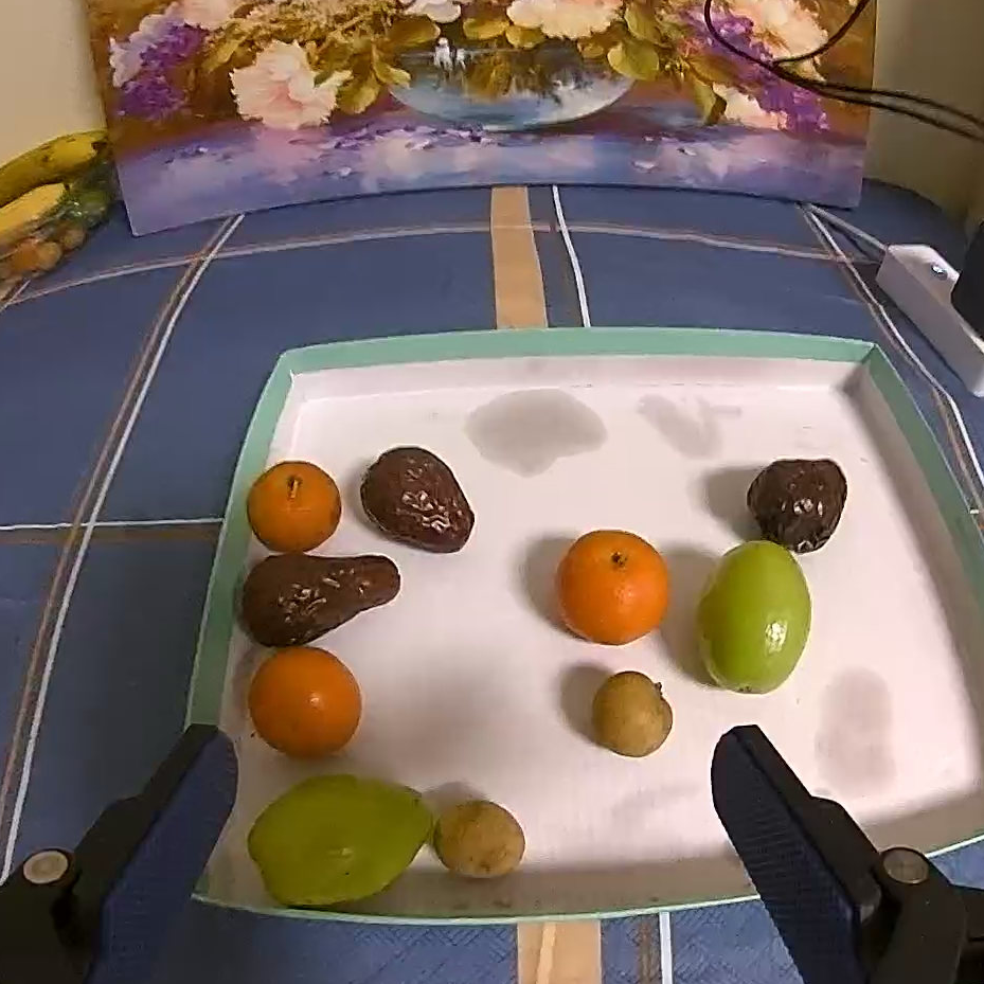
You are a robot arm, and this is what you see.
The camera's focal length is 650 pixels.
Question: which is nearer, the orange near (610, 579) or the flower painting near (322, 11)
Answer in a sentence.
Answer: Depth-wise, of the orange near (610, 579) and the flower painting near (322, 11), the nearer is the orange.

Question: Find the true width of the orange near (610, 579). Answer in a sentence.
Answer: To grasp the orange near (610, 579), the gripper must open about 3.6 cm.

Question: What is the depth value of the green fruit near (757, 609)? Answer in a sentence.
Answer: The green fruit near (757, 609) is at a depth of 18.7 cm.

